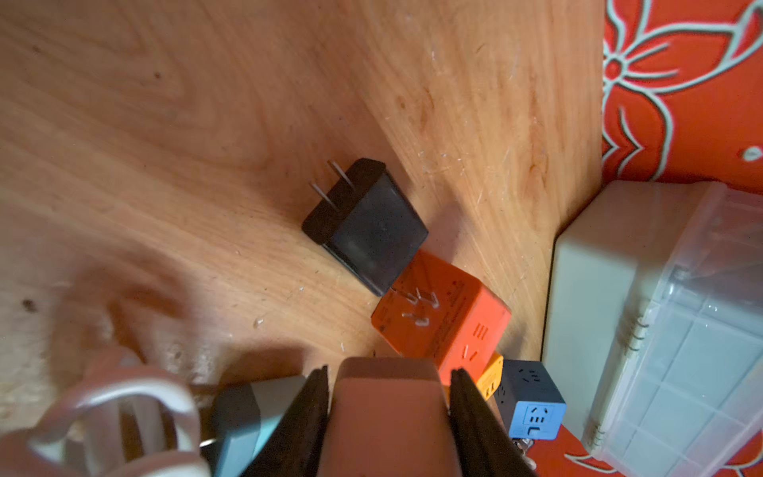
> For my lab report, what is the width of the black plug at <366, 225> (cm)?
roughly 5.8 centimeters
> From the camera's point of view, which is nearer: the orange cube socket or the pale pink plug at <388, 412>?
the pale pink plug
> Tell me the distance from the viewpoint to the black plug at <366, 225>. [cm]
roughly 12.9 centimeters
